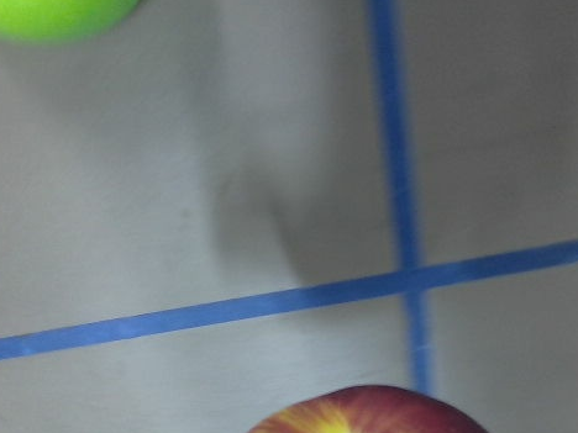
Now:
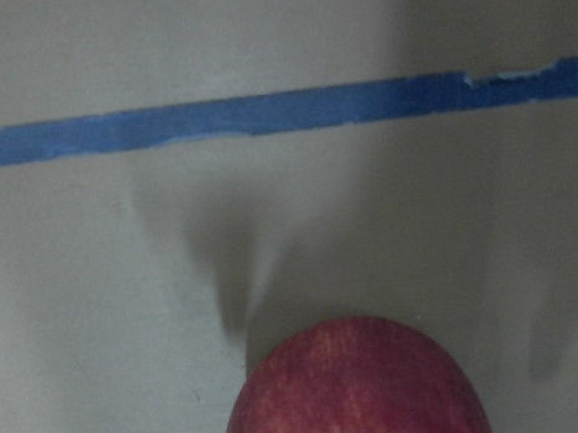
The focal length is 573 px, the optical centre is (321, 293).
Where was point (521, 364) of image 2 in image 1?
out of view
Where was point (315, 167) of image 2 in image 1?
out of view
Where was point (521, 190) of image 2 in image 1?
out of view
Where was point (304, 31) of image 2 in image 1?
out of view
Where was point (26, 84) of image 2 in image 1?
[570, 218]
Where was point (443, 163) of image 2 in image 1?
out of view
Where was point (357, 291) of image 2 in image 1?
out of view
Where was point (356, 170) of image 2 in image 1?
out of view
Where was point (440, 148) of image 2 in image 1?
out of view
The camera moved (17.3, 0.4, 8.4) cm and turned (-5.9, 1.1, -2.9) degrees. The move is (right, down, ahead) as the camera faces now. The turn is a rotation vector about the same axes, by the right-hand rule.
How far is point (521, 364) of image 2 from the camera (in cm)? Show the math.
In image 1: out of view, so can't triangulate
Estimated depth ~ 18.4 cm
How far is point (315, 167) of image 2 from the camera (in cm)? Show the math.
In image 1: out of view, so can't triangulate
Estimated depth ~ 15.6 cm
